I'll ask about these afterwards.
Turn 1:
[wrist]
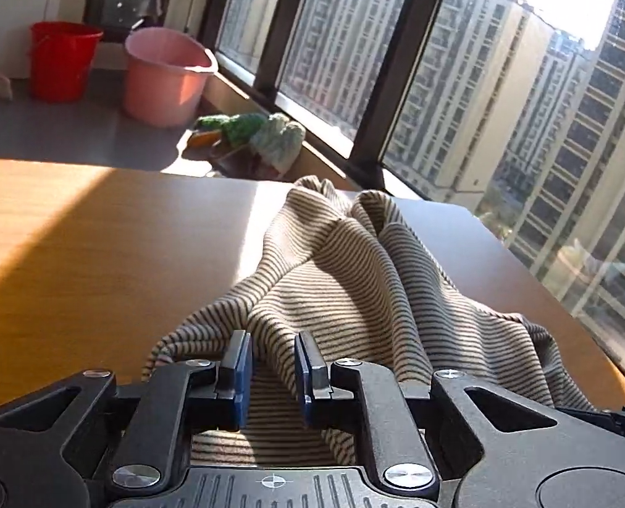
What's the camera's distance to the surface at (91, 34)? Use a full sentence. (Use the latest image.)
The camera sees the surface at (91, 34) at a depth of 177 cm.
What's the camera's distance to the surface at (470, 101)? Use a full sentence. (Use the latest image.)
The image puts the surface at (470, 101) at a depth of 119 cm.
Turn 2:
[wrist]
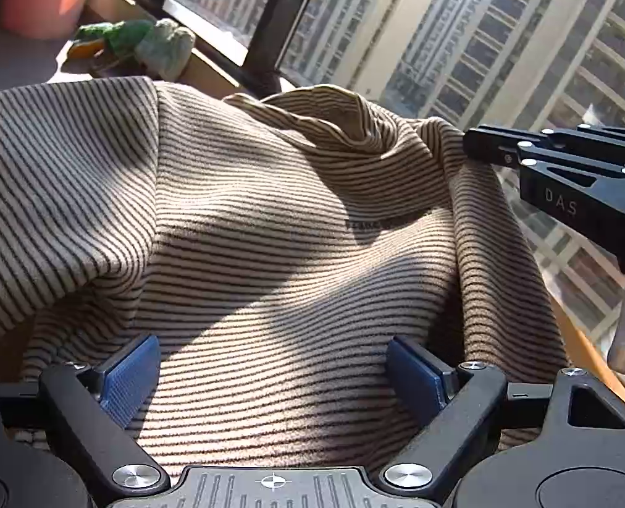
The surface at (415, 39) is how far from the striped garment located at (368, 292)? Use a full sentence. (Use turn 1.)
The segment joining the striped garment located at (368, 292) and the surface at (415, 39) has a length of 122 cm.
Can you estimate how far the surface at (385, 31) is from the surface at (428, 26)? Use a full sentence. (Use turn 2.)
The actual distance between the surface at (428, 26) and the surface at (385, 31) is close to 12 cm.
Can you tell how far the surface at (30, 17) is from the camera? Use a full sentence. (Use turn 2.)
The depth at the surface at (30, 17) is 129 cm.
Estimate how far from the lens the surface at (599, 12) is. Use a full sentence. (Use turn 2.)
The surface at (599, 12) has a depth from the camera of 73 cm.
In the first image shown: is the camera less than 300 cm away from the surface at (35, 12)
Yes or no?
yes
